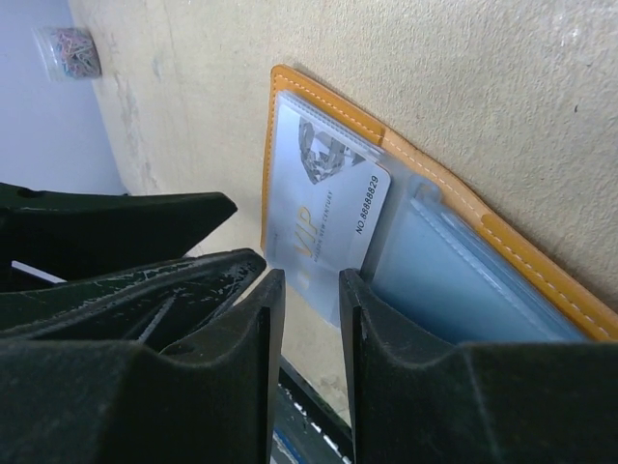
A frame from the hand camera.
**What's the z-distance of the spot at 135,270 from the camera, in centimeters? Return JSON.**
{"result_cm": 13.2}

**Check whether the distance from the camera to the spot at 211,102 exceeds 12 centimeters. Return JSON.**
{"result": true}

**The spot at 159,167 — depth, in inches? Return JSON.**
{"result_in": 14.7}

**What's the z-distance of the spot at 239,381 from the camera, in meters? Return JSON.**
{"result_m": 0.062}

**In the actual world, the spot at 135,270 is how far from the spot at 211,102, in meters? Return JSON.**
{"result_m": 0.127}

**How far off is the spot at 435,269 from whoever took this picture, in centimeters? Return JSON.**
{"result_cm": 10.7}

